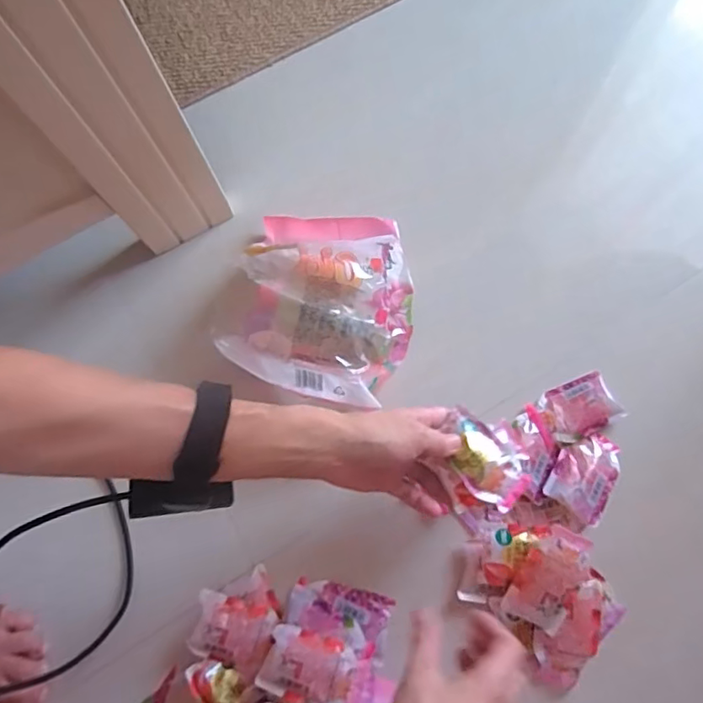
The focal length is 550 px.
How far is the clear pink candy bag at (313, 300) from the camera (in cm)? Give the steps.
Edge pixels: (214, 340), (410, 340)
True span: about 19.3 cm
Apparent span = 410 - 214 = 196 px
Distance from the camera = focal length * true span / apparent span = 550 * 19.3 / 196 = 54.2 cm
